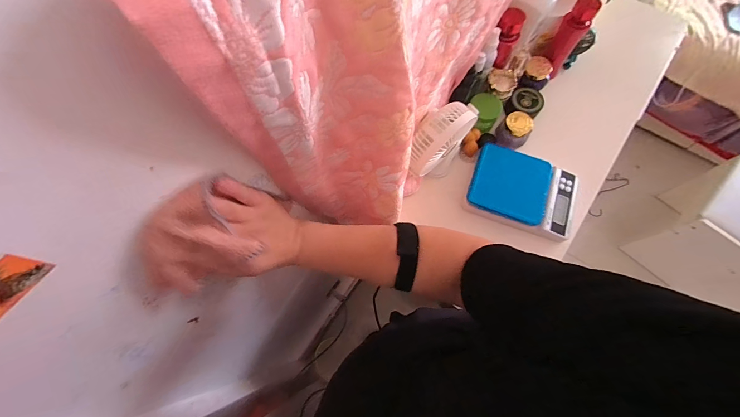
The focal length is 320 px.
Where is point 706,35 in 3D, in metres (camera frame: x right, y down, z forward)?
(1.198, -0.614, 1.130)

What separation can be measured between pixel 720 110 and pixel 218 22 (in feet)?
5.883

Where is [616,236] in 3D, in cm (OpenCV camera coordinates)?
(104.7, 11.9, 134.7)

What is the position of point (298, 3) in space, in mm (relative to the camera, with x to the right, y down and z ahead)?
(-44, -127, 197)

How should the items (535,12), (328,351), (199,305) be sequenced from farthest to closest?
(328,351), (535,12), (199,305)

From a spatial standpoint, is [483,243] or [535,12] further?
[535,12]

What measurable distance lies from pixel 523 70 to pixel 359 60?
1.909ft

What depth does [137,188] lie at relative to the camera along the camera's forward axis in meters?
0.220

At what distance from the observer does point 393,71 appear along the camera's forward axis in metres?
0.275

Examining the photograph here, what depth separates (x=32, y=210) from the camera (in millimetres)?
173

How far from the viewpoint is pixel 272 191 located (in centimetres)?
36.7

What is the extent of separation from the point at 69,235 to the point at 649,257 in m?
1.672

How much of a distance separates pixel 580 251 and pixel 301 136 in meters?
1.518

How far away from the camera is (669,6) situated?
46.24 inches

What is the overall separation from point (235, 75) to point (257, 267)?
215 millimetres

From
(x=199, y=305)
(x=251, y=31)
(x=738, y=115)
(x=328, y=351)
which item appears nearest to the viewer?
(x=251, y=31)

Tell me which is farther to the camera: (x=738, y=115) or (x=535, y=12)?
(x=738, y=115)

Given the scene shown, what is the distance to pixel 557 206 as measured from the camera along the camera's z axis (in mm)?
639

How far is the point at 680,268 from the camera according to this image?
119.5 cm

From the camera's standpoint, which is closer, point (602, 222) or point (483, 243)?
point (483, 243)

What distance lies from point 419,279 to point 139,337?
291 millimetres

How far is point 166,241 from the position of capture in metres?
0.247

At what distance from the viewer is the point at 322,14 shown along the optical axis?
221 millimetres
